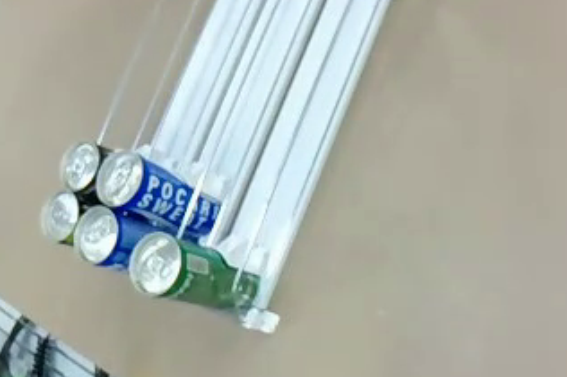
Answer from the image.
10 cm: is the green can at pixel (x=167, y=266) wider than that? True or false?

False.

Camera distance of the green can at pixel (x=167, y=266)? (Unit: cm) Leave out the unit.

51.2

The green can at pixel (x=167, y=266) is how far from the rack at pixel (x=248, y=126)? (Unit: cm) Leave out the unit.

21.7

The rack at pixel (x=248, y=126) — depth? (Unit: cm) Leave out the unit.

66.7

